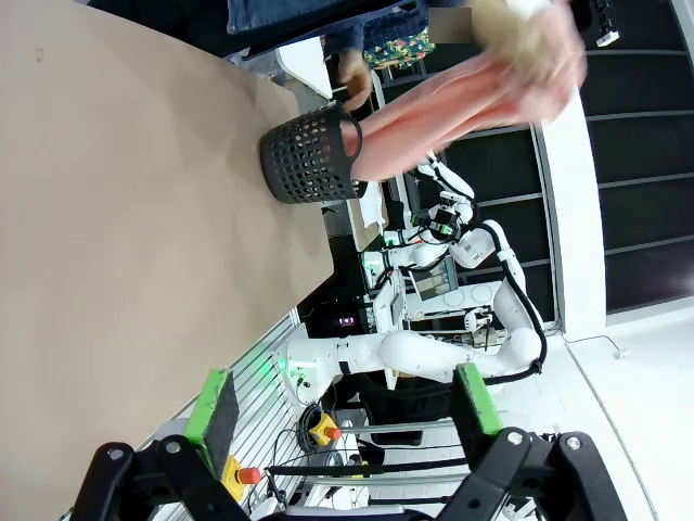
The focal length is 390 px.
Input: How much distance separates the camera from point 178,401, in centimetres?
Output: 49.9
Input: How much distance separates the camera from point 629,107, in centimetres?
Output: 339.0
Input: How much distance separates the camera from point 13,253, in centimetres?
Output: 28.9
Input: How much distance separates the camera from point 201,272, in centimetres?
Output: 60.3
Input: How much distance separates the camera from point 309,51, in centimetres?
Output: 141.0
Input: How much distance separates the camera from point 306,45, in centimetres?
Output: 136.6
